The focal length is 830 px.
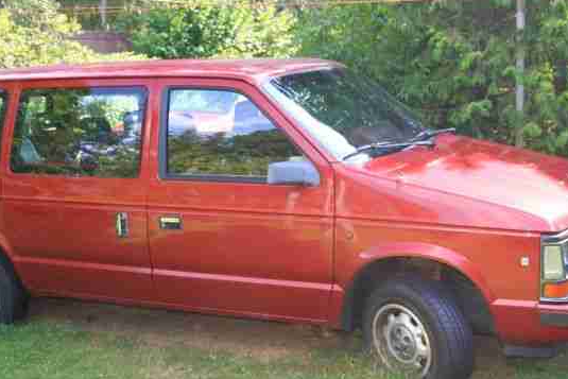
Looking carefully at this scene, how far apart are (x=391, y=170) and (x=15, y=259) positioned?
282cm

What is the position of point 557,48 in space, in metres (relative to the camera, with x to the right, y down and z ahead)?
(2.43, -1.25, 7.47)

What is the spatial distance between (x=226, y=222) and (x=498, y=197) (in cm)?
158

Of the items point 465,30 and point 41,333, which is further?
point 465,30

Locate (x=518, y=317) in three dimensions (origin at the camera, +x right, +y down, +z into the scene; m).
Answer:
(1.20, 0.66, 4.28)

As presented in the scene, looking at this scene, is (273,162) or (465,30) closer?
(273,162)

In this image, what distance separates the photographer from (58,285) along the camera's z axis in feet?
18.8

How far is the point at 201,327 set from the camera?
6000mm

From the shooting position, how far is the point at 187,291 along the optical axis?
5.23 meters

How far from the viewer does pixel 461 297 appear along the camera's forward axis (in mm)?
4701

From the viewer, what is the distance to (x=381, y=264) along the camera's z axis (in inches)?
186

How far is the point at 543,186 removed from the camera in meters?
4.62

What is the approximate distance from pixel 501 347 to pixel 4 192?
3465 millimetres

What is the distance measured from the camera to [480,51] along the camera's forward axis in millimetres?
7744

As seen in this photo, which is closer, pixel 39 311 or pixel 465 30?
pixel 39 311

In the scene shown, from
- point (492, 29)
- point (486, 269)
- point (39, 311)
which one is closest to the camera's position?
point (486, 269)

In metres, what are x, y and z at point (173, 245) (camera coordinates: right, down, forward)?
(-0.70, 0.36, 5.19)

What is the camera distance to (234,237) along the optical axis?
496 cm

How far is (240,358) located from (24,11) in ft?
43.6

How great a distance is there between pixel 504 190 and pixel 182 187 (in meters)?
1.92

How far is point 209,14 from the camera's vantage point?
19309 mm

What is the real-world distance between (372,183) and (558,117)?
367 centimetres

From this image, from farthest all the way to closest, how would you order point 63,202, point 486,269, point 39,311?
1. point 39,311
2. point 63,202
3. point 486,269
